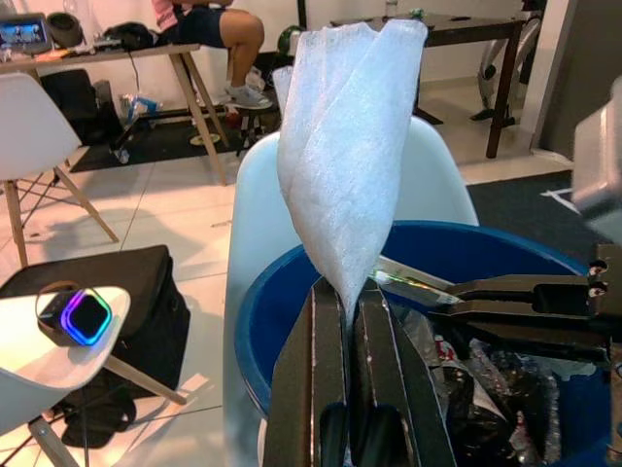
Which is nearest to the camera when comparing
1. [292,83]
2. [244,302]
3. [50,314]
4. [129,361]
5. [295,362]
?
[295,362]

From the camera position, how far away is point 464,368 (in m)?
0.331

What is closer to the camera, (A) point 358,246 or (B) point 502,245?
(A) point 358,246

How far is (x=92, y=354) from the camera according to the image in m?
0.619

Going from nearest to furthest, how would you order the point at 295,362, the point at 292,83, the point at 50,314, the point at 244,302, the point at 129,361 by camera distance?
the point at 295,362 → the point at 292,83 → the point at 244,302 → the point at 50,314 → the point at 129,361

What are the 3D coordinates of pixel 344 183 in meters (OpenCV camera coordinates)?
(0.007, -0.011, 0.088)

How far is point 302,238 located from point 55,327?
695mm

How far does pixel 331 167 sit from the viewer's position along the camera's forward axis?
0.089 metres

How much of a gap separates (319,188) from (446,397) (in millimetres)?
287

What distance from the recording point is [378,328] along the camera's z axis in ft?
0.253

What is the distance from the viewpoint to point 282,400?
0.224ft

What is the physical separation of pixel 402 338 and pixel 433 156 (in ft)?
1.523

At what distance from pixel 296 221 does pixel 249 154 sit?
0.378 meters

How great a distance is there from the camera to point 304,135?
0.092 m

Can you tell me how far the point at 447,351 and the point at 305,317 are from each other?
0.960 ft

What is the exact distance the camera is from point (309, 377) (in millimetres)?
69

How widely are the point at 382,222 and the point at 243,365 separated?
21.9 centimetres

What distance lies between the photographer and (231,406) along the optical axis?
45.0 cm

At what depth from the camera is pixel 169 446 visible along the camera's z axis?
0.914 metres

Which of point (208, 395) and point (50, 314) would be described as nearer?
point (50, 314)

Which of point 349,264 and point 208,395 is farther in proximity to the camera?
point 208,395

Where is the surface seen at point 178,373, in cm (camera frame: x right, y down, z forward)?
(-35.7, 38.1, 106.8)

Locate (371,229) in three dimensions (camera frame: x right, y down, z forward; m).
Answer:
(0.013, 0.000, 0.087)
